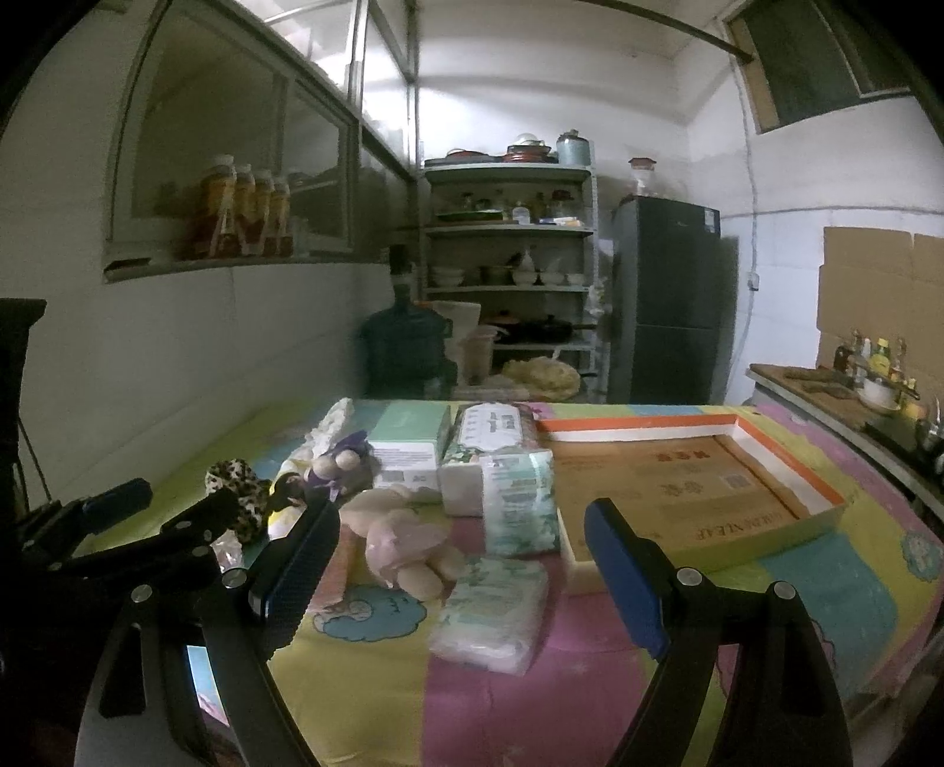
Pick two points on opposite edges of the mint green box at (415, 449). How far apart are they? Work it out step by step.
Physical size: about 6.2 cm
Opposite edges: (370, 443), (443, 453)
Size in pixels = sqrt((443 - 370)^2 + (453 - 443)^2) = 74 px
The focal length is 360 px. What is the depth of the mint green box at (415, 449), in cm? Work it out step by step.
Depth = focal length * physical size / size in pixels = 360 * 6.2 / 74 = 30.2 cm
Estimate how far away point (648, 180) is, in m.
1.748
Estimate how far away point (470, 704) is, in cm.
13.6
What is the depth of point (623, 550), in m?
0.081
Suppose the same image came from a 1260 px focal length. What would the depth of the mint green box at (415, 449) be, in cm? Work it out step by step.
Depth = focal length * physical size / size in pixels = 1260 * 6.2 / 74 = 105.6 cm
